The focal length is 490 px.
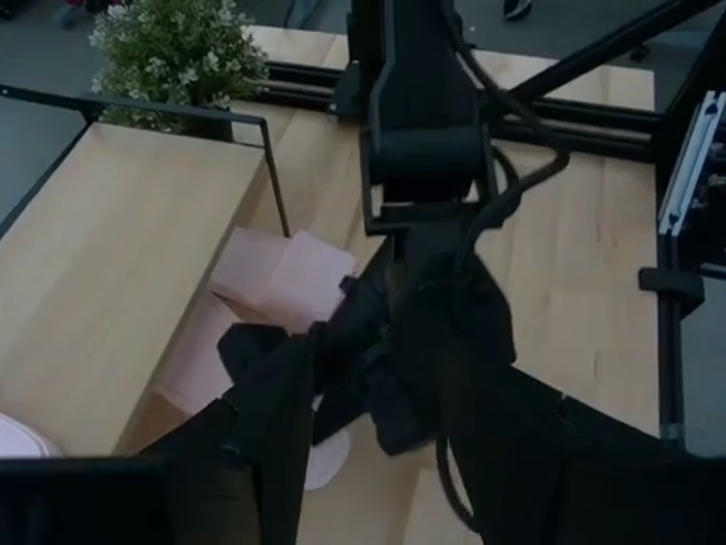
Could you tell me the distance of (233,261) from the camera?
0.535m

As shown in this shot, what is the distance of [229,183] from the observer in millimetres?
446

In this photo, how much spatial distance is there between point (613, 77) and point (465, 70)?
0.594 metres

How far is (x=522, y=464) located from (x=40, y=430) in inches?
14.34

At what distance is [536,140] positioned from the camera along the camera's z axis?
667 mm

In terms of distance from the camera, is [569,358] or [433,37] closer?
[433,37]

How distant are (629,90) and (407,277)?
2.191ft

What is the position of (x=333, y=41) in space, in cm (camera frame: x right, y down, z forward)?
(-5.1, -38.7, 81.9)

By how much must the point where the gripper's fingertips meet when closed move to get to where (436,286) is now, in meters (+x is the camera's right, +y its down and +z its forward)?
(0.032, -0.013, 0.126)

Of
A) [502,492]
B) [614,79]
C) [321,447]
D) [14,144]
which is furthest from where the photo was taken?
[14,144]

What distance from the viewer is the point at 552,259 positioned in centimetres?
57.4

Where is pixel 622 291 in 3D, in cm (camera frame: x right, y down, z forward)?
(28.2, 2.1, 55.0)

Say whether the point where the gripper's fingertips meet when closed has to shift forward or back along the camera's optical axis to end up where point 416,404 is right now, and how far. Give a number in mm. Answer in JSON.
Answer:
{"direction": "forward", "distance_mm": 145}

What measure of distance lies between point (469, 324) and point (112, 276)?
0.304 metres

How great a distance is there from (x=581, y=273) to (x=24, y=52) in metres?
2.896

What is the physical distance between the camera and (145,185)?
447 mm

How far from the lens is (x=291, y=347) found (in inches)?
3.77

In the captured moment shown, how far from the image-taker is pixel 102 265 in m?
0.400

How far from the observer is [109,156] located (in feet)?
1.534

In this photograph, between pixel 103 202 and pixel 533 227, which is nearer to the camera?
pixel 103 202

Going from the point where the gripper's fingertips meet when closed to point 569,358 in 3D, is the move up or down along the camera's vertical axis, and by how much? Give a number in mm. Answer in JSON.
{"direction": "down", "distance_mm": 67}

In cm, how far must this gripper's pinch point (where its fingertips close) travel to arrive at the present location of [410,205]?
19.1

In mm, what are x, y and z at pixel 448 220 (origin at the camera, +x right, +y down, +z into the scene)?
(47, -29, 280)

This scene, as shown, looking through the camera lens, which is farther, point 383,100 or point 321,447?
point 321,447

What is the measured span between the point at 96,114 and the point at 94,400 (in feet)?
1.121

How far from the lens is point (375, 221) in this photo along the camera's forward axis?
0.950 ft

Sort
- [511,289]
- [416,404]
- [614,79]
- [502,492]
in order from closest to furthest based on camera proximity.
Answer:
[502,492]
[416,404]
[511,289]
[614,79]
